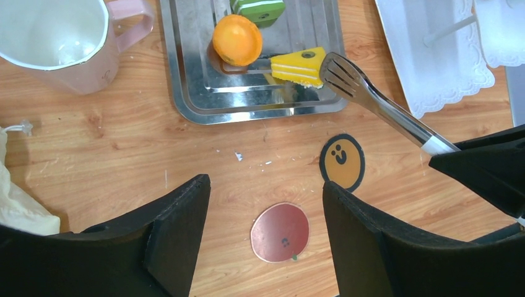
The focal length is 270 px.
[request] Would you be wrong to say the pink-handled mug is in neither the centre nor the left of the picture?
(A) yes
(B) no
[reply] (A)
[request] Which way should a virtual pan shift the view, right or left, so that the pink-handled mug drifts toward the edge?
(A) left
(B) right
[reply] (B)
